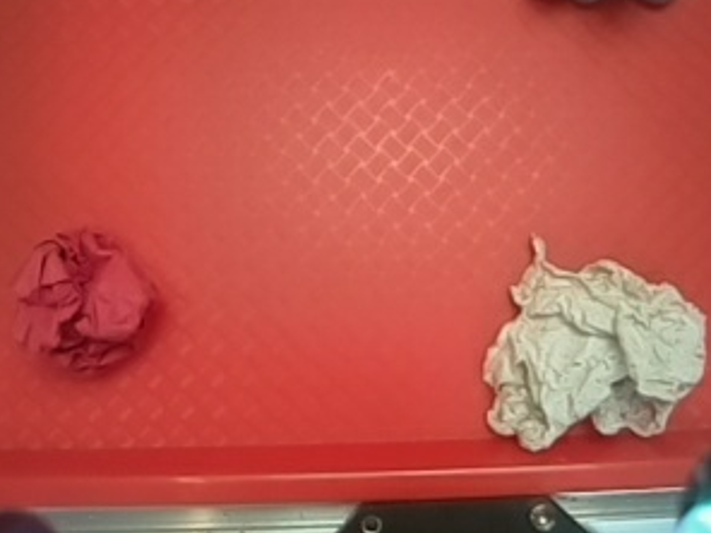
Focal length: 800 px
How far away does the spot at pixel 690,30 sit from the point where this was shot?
31.5 centimetres
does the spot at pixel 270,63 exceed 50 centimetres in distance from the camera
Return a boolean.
false
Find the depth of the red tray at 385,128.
31.8 centimetres
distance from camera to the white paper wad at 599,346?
29.5 centimetres
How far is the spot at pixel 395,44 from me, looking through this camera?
32.0 centimetres
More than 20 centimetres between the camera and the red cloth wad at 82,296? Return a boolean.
true
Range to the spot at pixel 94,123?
32.3 centimetres
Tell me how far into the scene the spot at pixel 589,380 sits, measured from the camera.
29.2 centimetres
